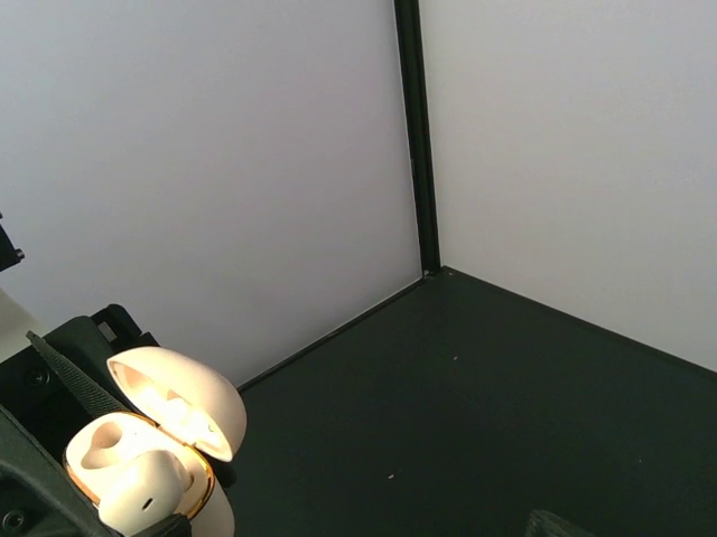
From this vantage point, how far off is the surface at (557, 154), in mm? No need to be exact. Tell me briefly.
Roughly 706 mm.
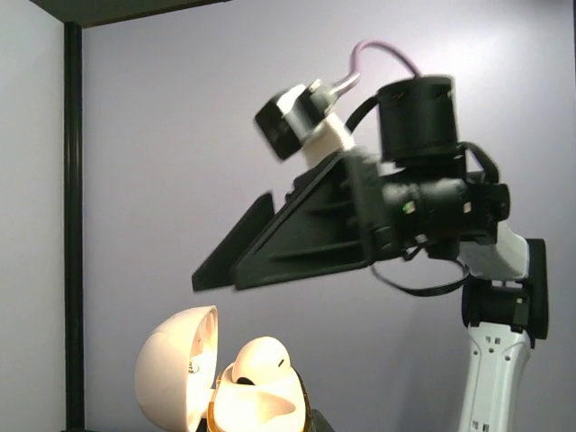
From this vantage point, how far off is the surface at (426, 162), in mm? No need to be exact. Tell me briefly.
Roughly 302 mm.
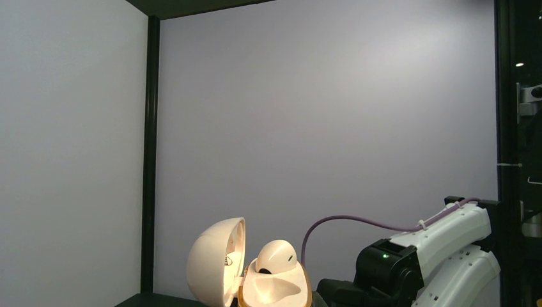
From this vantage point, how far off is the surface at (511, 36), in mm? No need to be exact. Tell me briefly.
Roughly 638 mm.
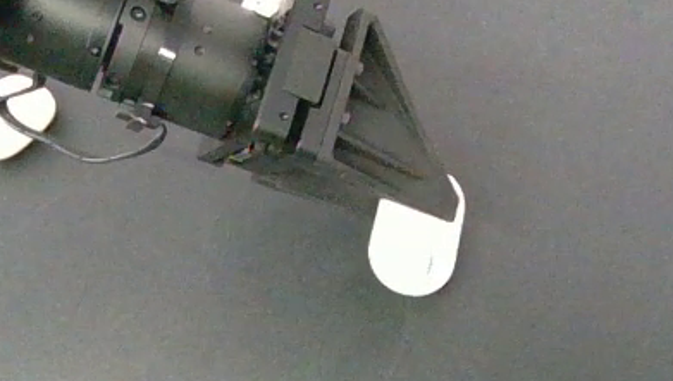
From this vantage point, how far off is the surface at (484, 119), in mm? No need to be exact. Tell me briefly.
Roughly 407 mm.
